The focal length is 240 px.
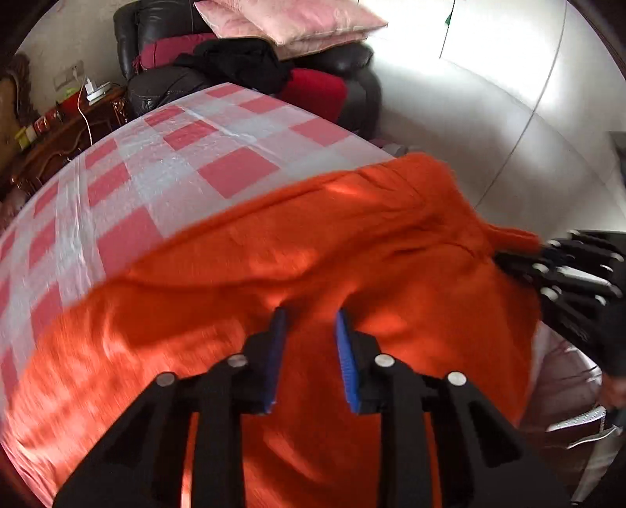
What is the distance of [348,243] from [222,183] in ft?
0.417

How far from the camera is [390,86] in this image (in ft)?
2.703

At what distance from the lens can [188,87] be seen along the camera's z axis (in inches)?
17.05

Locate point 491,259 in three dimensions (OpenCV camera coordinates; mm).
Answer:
(137, 2, 146)

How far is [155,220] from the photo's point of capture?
0.166 meters

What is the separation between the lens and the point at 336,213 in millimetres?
146

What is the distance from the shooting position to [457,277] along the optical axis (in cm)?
13.0

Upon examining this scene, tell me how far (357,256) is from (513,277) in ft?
0.423

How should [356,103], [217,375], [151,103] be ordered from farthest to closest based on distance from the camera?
[356,103]
[151,103]
[217,375]

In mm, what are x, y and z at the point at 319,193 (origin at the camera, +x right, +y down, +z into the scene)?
(5, -43, 156)

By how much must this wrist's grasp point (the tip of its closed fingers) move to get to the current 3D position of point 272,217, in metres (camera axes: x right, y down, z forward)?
(-0.023, -0.058, 0.012)

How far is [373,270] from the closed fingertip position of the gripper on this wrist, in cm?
4.4

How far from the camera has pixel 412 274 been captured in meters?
0.130

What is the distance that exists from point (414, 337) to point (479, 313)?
4.9 centimetres

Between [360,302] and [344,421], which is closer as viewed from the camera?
[344,421]

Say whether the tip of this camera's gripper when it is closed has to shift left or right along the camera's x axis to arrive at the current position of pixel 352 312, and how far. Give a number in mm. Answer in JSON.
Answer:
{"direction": "right", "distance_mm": 21}

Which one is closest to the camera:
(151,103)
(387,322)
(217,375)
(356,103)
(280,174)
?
(217,375)

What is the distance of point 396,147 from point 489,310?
97.3cm

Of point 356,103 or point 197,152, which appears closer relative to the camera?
point 197,152

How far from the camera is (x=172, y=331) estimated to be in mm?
99

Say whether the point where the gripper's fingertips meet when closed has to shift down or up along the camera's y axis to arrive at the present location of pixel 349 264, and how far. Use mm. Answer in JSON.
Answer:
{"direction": "up", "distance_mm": 31}

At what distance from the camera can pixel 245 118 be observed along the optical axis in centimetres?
26.6

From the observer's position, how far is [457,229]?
5.96 inches

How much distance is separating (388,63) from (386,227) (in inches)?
41.34

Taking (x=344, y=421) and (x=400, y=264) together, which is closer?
(x=344, y=421)

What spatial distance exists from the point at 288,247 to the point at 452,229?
116 millimetres

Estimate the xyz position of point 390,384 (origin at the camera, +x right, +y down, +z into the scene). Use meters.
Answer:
(0.025, 0.040, 0.065)
